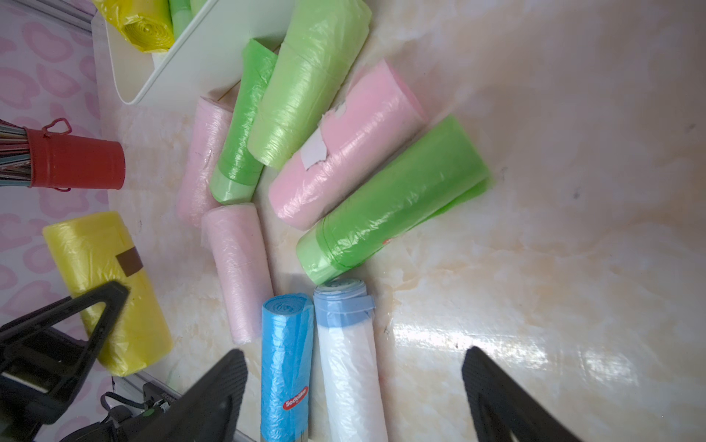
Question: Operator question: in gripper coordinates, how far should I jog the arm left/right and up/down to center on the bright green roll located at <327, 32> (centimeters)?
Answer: 1.7 left, 12.1 up

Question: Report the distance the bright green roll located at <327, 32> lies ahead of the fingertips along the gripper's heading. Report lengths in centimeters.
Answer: 14.8

